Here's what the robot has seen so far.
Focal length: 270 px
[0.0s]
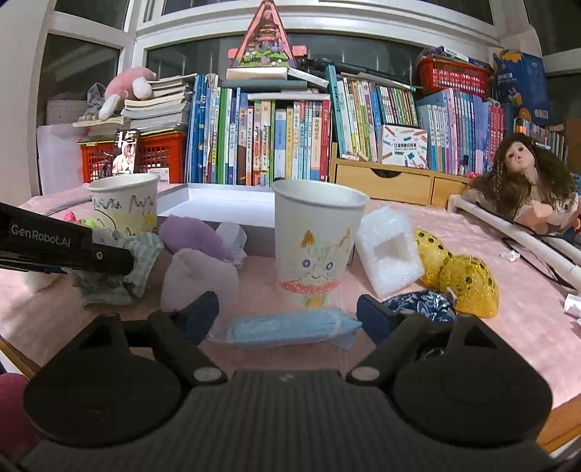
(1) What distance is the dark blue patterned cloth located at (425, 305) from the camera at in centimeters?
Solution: 16.2 centimetres
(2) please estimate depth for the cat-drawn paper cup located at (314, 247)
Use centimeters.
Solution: 18.4 centimetres
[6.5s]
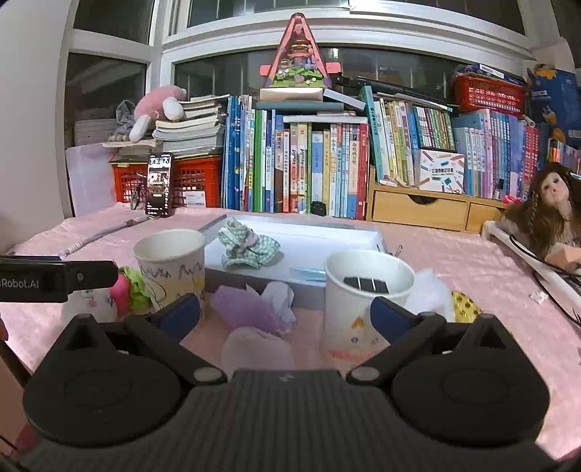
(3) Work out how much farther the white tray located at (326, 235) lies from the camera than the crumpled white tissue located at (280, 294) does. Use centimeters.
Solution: 22.7 centimetres
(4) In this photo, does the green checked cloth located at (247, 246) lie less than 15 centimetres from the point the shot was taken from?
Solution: no
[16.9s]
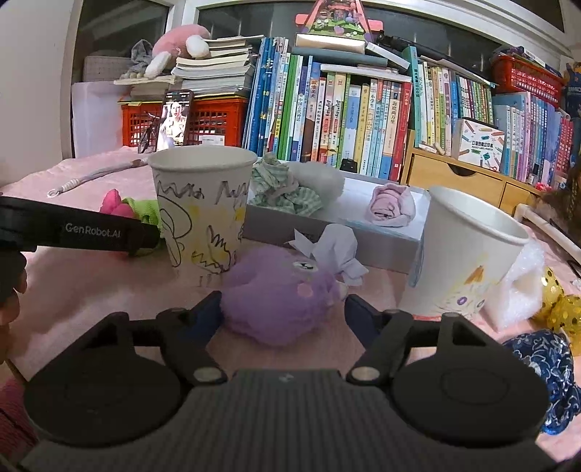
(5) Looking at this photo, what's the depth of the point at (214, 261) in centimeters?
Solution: 18.1 centimetres
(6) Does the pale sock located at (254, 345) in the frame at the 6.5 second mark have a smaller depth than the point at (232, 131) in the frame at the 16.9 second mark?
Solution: yes
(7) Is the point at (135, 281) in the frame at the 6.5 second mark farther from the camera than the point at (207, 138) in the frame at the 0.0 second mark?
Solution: no
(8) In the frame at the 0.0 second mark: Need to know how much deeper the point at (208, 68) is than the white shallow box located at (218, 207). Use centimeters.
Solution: 37.8 centimetres
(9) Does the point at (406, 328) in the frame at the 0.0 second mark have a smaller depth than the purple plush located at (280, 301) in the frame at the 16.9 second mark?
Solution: yes
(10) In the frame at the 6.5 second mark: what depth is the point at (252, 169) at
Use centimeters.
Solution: 65.6 centimetres
